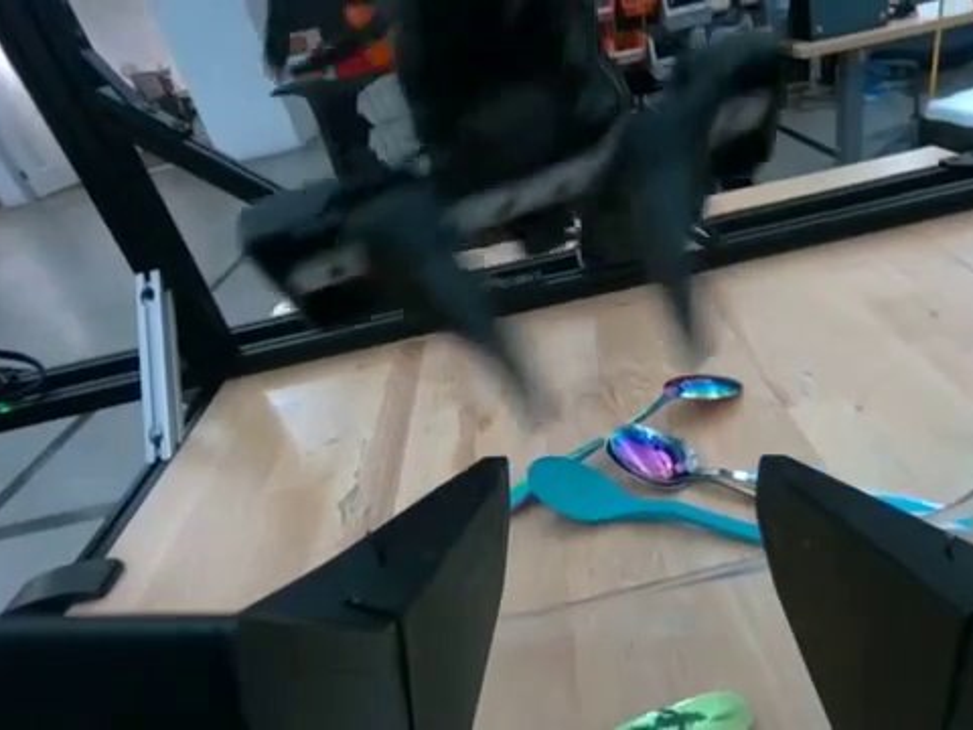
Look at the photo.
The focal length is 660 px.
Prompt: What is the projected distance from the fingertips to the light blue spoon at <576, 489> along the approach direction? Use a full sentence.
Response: The along-axis distance from the fingertips to the light blue spoon at <576, 489> works out to 209 mm.

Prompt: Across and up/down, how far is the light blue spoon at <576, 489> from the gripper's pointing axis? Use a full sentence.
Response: To line the gripper up with the light blue spoon at <576, 489> in its own frame, it should move 7 mm left and 128 mm down.

